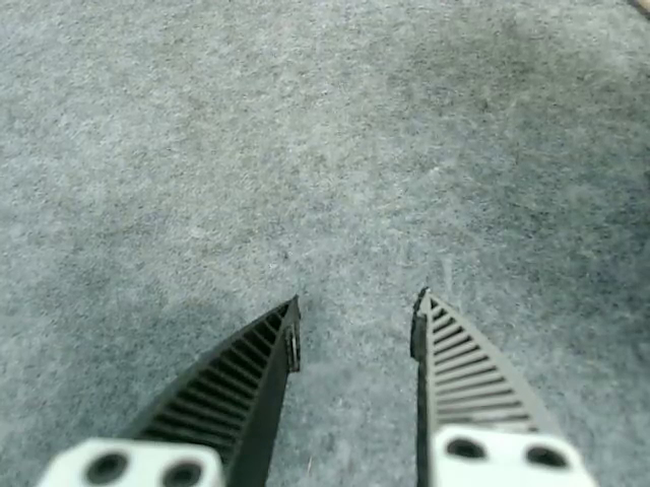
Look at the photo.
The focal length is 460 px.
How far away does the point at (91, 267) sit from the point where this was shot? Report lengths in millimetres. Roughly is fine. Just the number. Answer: 207
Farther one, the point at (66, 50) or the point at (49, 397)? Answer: point at (66, 50)
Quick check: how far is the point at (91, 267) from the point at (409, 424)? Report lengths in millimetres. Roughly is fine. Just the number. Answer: 152
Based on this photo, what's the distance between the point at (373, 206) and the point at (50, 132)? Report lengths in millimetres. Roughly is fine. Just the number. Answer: 187
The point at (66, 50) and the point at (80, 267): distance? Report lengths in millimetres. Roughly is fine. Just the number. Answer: 164
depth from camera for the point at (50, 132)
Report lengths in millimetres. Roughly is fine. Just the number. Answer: 255
